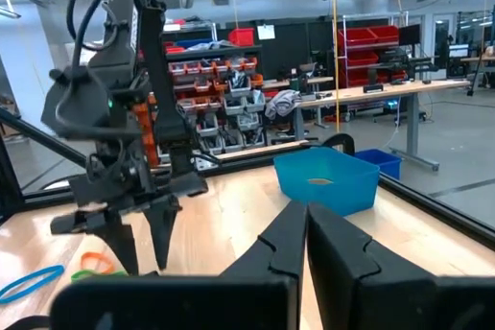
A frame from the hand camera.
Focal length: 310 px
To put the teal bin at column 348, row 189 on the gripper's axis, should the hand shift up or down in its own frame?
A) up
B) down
B
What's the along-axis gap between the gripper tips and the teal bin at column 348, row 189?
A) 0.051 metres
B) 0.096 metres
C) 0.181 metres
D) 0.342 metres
D
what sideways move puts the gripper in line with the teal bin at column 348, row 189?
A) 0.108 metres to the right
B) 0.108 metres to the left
A
